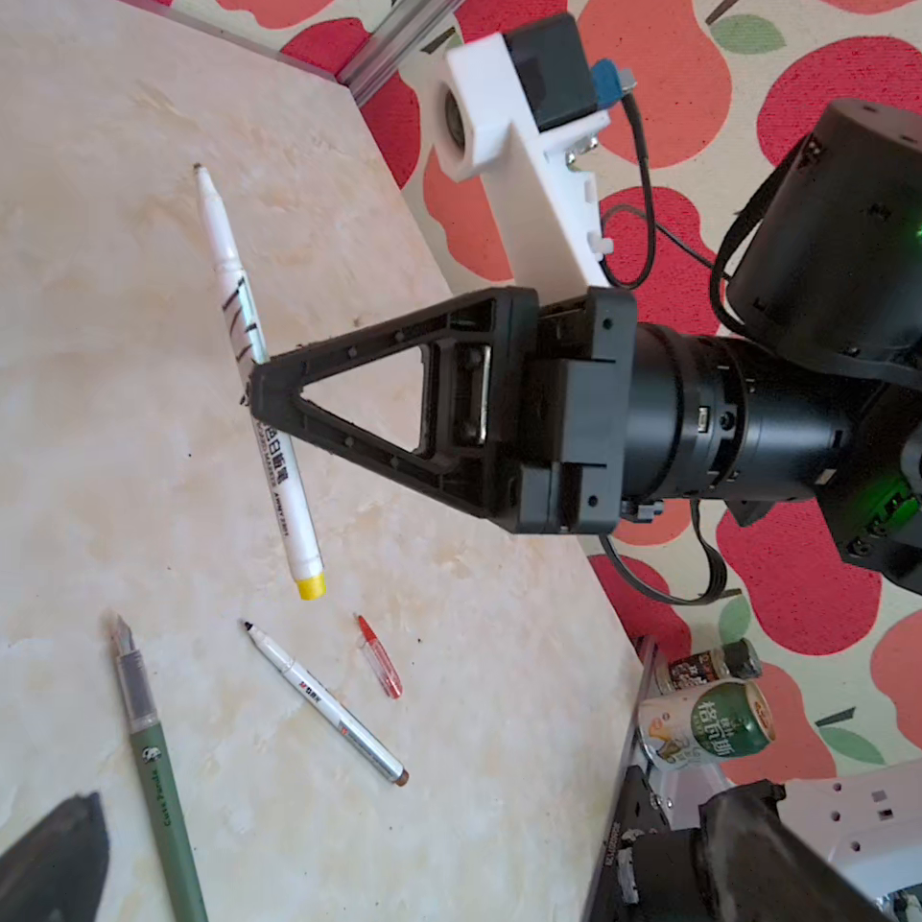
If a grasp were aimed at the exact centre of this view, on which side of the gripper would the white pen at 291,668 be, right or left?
Left
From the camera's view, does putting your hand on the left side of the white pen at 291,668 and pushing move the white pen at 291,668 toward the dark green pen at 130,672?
No
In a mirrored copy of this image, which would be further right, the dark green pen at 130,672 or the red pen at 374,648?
The dark green pen
